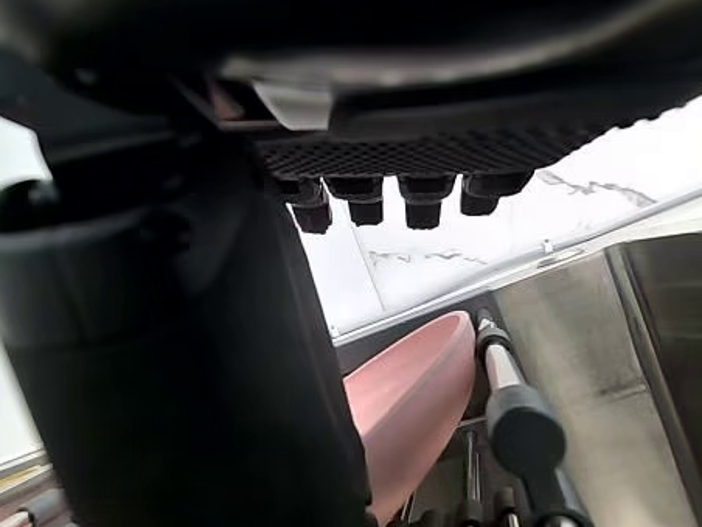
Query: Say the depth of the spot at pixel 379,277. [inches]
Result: It's about 16.8 inches away.
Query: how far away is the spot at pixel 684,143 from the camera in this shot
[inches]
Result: Depth: 14.2 inches.
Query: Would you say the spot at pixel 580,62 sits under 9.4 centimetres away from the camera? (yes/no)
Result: Yes
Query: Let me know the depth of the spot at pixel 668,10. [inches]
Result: 1.7 inches.
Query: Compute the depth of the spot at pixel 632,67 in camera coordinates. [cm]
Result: Estimated at 4.9 centimetres.
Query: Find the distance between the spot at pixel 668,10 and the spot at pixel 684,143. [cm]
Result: It comes to 40.3 centimetres.
